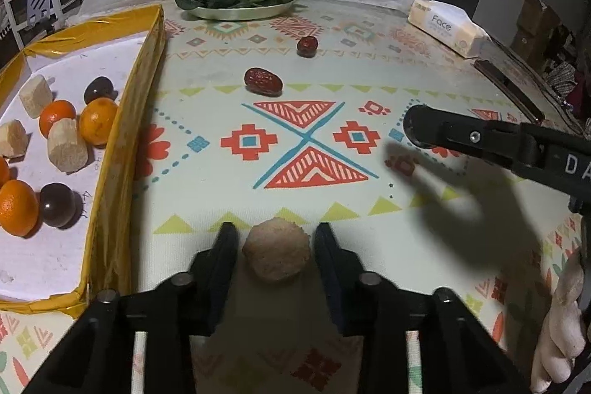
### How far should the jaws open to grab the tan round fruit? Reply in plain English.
Close to 3.0 cm.

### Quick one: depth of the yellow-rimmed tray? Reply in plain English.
Its depth is about 16.1 cm.

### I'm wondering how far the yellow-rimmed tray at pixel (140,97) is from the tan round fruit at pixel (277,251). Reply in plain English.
Close to 14.0 cm.

